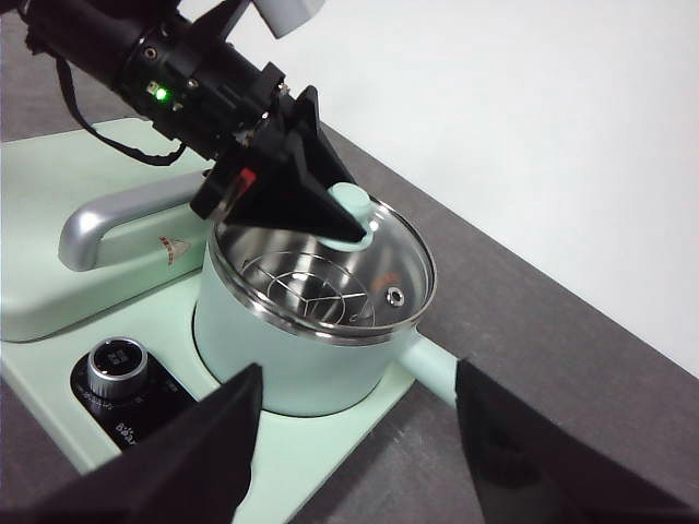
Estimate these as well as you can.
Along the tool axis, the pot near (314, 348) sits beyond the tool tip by 14.6 centimeters.
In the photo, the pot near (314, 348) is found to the left of the gripper.
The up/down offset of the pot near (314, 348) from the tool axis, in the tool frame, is 8.1 centimeters down.
